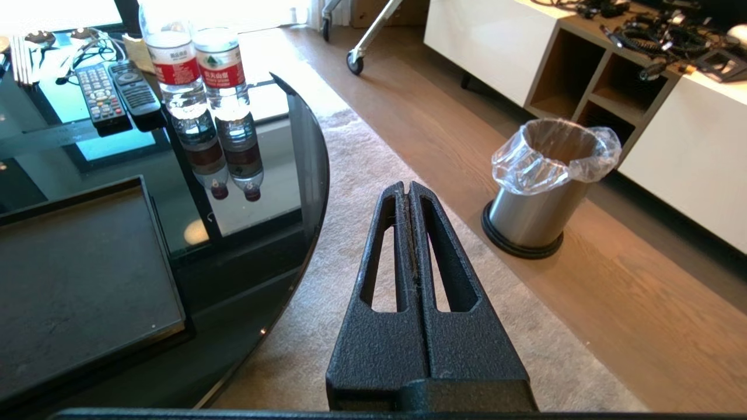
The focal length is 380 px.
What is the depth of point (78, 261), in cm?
38.0
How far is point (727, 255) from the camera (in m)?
1.06
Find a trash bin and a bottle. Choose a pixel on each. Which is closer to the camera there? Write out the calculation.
Trash bin: at (585, 149), depth ≈ 91.4 cm
Bottle: at (164, 30), depth ≈ 50.5 cm
Compare the depths: 50.5 < 91.4
Closer to the camera: bottle
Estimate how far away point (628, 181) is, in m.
1.25
